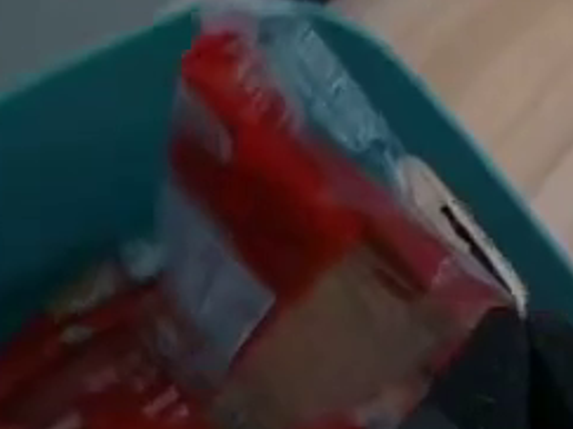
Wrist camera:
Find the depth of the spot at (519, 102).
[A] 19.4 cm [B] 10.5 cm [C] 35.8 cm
[C]

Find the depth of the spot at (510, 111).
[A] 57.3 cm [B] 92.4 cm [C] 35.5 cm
[C]

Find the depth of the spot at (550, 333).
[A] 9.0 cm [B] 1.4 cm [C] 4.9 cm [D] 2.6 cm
[A]

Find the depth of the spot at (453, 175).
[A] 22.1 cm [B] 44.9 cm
[A]

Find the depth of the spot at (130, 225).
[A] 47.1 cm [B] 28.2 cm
[B]

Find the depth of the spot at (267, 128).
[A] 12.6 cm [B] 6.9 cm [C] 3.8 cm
[A]

